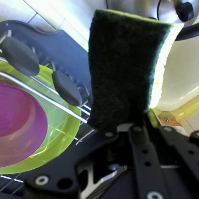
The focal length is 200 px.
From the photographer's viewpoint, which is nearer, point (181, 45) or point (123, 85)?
point (123, 85)

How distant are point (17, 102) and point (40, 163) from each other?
113mm

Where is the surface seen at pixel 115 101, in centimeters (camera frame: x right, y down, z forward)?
(1.2, 0.1, 15.5)

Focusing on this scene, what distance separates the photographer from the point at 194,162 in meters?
0.089

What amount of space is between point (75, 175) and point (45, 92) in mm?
195

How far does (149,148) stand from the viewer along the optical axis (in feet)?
0.328

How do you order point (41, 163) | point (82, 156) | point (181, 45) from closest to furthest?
1. point (82, 156)
2. point (41, 163)
3. point (181, 45)

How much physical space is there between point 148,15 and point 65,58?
0.176 meters

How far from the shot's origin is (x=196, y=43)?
17.68 inches

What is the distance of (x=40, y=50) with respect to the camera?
1.003ft

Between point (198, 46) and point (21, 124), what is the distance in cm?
40.0

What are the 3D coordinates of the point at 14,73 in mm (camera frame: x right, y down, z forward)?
(-106, -33, 255)

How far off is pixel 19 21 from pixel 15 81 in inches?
4.19

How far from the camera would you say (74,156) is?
99mm

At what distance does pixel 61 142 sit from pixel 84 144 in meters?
0.254

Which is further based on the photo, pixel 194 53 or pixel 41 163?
pixel 194 53

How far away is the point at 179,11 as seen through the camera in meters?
0.342

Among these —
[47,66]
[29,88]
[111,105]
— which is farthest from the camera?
[47,66]

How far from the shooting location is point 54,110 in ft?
1.051

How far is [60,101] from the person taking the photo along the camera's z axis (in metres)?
0.279

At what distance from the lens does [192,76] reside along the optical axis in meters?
0.477

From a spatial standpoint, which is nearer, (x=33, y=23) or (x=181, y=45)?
(x=33, y=23)

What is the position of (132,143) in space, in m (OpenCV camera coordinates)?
(0.017, 0.023, 0.105)
